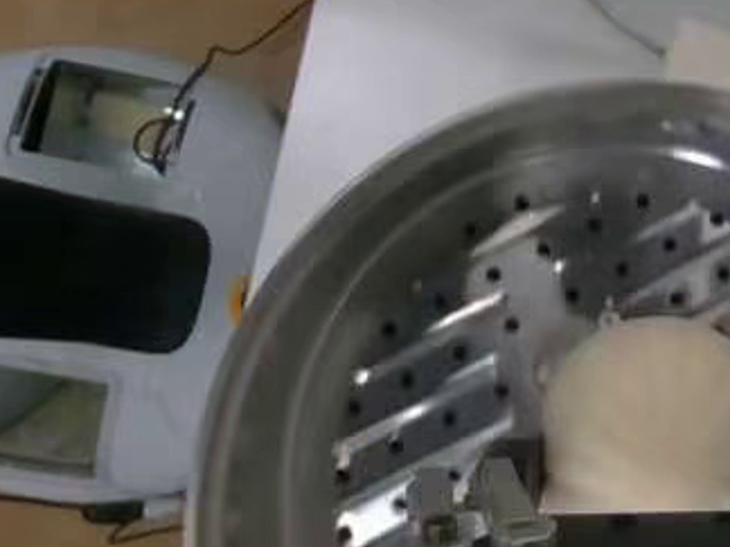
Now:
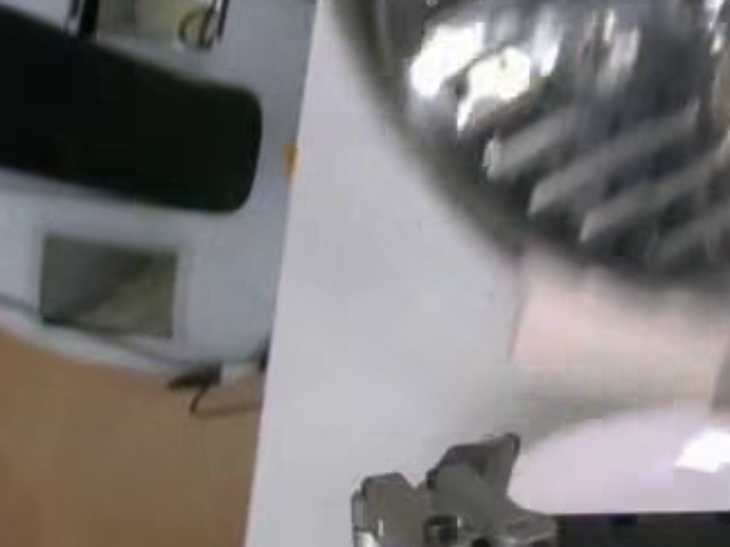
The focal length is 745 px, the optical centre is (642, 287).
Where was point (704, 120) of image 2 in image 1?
out of view
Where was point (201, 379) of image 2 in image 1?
[122, 517]
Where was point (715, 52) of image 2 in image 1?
hidden
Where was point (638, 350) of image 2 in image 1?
out of view
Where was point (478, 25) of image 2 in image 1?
[389, 500]
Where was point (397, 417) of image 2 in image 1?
out of view
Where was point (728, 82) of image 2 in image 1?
out of view
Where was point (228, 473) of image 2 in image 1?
out of view
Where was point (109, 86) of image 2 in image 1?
[42, 238]
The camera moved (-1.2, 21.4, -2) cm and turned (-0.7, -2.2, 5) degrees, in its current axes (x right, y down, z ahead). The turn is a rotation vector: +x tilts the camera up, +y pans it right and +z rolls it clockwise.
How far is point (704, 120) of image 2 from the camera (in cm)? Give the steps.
Same point in image 1: out of view, so can't triangulate
Depth ≈ 34.3 cm
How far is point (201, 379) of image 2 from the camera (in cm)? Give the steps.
Same point in image 1: (122, 517)
Lens distortion: too large to triangulate
Depth ≈ 101.1 cm
